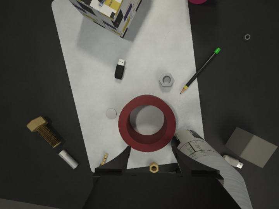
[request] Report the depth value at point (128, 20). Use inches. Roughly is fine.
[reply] 10 in
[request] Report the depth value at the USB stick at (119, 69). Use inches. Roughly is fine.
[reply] 11 in
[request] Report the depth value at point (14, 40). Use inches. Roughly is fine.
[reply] 11 in
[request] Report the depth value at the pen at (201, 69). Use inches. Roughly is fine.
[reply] 10 in
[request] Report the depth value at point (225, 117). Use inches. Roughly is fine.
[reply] 11 in
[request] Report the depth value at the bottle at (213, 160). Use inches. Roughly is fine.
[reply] 6 in
